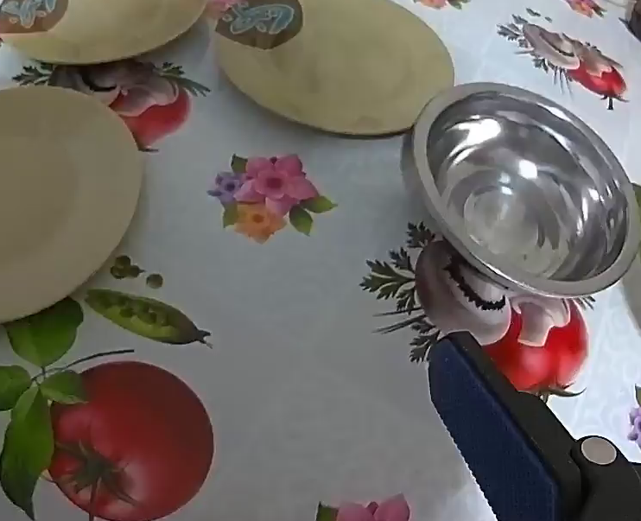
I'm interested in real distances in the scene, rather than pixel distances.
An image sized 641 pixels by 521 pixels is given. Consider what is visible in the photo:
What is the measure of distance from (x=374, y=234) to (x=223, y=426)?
11.5 cm

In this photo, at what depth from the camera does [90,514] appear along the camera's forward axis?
0.173m

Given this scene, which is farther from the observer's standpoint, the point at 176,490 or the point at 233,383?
the point at 233,383

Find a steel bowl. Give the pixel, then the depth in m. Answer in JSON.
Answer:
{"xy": [527, 184], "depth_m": 0.285}

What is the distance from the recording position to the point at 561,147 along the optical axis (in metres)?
0.272

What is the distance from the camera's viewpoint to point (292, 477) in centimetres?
19.6

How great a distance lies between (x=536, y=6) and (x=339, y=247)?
0.330 m

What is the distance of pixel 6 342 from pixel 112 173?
9.7cm

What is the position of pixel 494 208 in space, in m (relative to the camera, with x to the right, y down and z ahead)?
(0.095, -0.025, 0.278)

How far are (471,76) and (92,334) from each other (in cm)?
28.2

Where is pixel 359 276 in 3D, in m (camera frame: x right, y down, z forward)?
(0.018, 0.007, 0.246)

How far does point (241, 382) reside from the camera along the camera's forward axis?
21.2 cm

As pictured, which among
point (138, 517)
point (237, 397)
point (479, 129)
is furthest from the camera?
point (479, 129)

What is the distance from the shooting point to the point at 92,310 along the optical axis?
0.705ft

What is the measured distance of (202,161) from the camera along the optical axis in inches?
10.45

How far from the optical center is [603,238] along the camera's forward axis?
24.6cm

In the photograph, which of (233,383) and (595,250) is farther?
(595,250)

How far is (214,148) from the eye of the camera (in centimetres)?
27.1
